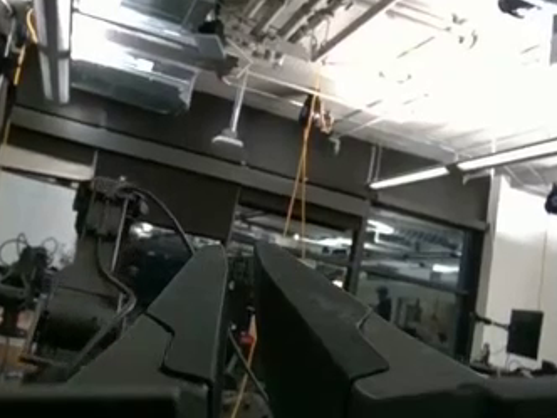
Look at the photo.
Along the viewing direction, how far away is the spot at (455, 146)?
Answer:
Approx. 4.67 m
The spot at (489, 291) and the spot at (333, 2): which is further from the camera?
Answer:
The spot at (489, 291)
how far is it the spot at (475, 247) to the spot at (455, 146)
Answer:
Approx. 1.02 m
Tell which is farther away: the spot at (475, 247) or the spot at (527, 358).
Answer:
The spot at (475, 247)
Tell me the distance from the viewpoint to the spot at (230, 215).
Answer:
Approx. 4.58 m
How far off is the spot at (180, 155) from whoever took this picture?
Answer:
Approx. 4.51 m
